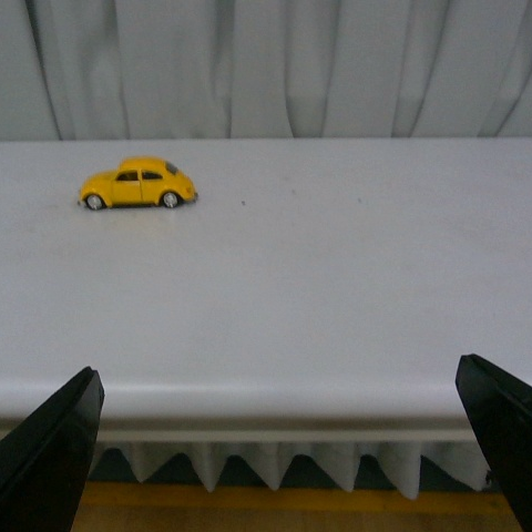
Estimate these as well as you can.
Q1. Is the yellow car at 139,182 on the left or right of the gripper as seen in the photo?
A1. Left

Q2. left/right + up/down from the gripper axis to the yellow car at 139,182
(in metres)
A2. 0.10 metres to the left / 0.08 metres down

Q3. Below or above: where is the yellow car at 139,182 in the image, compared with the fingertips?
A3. Above

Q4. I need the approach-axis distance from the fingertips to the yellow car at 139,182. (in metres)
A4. 0.38 metres

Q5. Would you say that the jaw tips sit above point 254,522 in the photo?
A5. Yes

